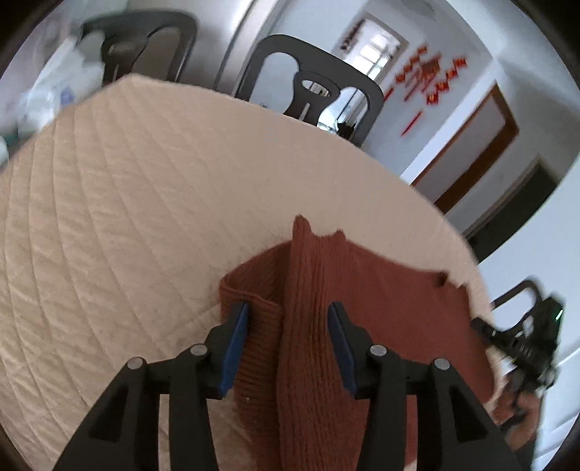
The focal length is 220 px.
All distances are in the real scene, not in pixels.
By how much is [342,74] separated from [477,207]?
263.4cm

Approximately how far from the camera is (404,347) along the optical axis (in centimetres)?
16.4

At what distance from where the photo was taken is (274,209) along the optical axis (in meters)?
0.194

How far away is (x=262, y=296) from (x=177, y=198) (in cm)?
10.1

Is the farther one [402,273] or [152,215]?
[402,273]

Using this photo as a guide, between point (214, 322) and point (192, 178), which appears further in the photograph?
point (192, 178)

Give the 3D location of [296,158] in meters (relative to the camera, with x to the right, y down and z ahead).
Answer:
(0.008, -0.113, 0.268)

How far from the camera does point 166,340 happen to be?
99 mm

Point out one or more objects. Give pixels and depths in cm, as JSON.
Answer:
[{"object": "rust-brown ribbed knit garment", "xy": [381, 290], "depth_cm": 19.0}, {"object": "quilted cream table cover", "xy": [127, 217], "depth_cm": 12.5}]

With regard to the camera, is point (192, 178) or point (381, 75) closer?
point (192, 178)

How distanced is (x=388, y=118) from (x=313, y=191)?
282.8 cm

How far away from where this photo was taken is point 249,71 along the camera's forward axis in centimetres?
41.3

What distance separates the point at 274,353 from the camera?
11.3 centimetres

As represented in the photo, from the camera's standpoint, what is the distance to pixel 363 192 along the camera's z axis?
0.979ft

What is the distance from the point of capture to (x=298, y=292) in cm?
13.7

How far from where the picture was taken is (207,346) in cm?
7.7

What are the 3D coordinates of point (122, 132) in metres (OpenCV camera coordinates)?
(-0.179, -0.123, 0.165)

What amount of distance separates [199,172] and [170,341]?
14.3 centimetres
